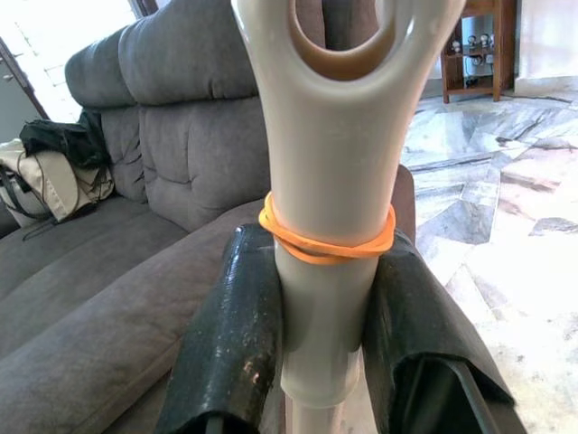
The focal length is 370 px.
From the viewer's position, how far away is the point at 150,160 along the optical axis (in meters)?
1.096

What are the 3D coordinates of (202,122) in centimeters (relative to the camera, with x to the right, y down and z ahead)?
(-19.9, -20.3, 81.8)

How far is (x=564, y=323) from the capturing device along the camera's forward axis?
2.930ft

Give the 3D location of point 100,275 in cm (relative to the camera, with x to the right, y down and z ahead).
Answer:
(-44.7, 14.2, 85.7)

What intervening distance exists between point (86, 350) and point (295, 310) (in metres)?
0.514

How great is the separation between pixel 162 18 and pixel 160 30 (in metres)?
0.024

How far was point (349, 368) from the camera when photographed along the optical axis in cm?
9.2

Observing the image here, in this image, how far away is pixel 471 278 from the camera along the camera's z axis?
109.8 cm

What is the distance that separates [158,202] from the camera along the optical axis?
1.081m

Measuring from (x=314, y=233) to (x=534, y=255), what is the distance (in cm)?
127.2

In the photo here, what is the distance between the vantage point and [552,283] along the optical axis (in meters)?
0.999

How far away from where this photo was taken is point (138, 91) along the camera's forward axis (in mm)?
1026

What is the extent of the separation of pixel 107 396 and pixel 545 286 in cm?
106.6

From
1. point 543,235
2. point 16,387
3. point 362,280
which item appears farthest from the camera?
point 543,235

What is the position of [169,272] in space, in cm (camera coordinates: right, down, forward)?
(-19.0, 9.0, 57.0)

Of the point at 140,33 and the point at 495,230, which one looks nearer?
the point at 140,33

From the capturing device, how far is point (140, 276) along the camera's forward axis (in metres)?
0.576

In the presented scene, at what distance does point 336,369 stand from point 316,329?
1.9cm

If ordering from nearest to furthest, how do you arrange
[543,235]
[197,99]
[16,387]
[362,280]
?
[362,280] → [16,387] → [197,99] → [543,235]

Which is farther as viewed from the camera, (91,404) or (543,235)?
(543,235)

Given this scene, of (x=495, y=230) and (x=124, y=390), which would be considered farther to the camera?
(x=495, y=230)

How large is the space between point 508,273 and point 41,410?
3.700ft

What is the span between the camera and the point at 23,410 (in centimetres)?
43.2
